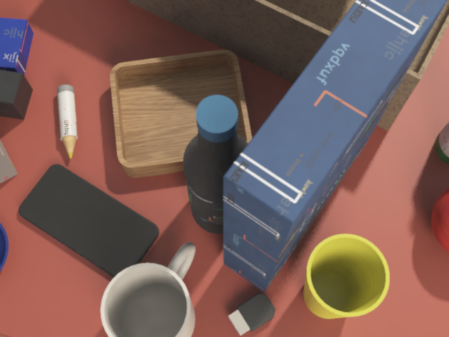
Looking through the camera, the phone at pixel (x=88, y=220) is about 25.1 in away.
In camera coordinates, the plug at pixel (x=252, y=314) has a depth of 23.6 in.
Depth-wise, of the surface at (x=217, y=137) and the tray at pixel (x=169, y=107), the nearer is the surface at (x=217, y=137).
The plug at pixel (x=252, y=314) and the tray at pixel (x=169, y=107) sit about 9.7 in from each other.
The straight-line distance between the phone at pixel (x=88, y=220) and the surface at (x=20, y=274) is 3.4 in.
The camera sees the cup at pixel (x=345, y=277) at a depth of 24.2 in.
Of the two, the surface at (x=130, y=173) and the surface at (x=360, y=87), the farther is the surface at (x=130, y=173).
